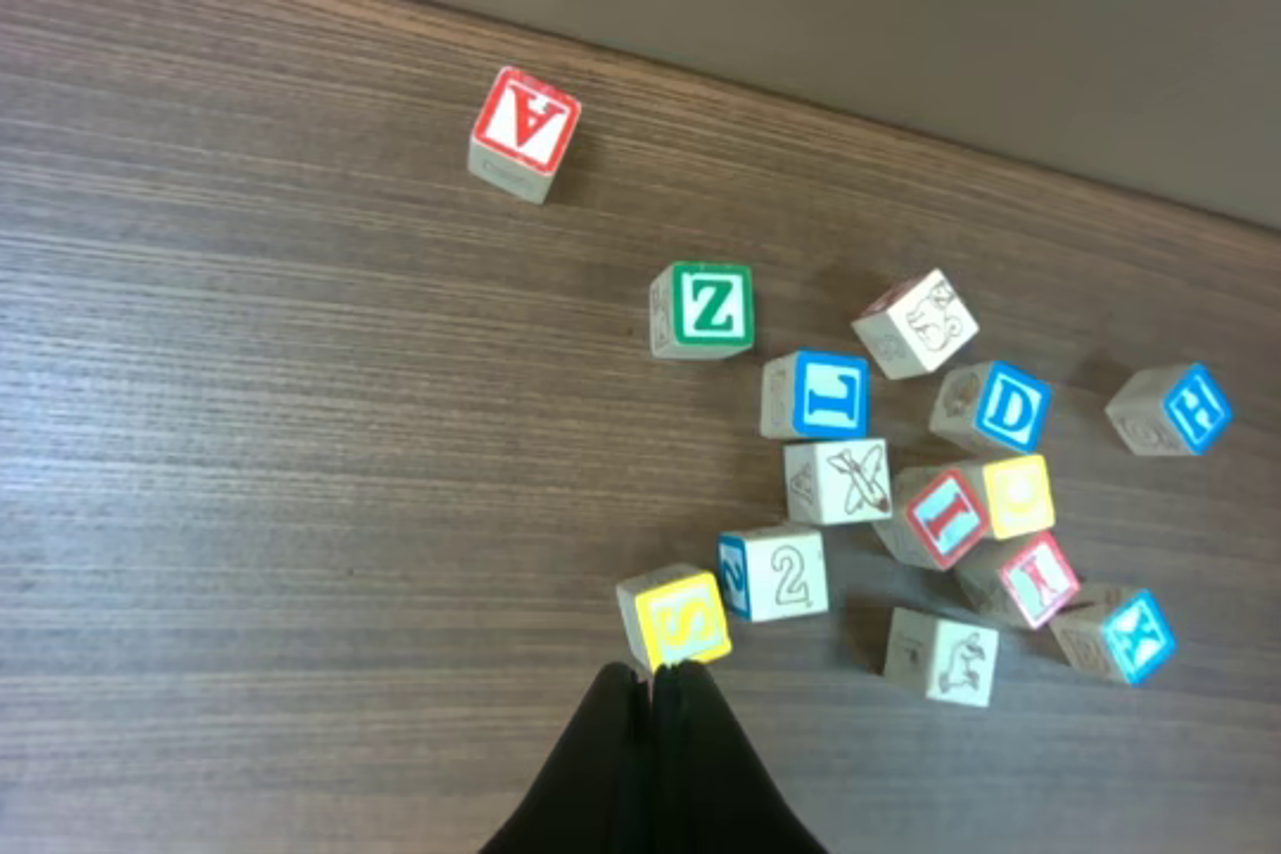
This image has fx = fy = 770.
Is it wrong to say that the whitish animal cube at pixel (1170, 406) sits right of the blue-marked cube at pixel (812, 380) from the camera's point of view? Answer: no
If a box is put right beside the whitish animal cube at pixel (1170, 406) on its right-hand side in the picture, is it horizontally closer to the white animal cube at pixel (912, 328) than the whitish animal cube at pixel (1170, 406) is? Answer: no
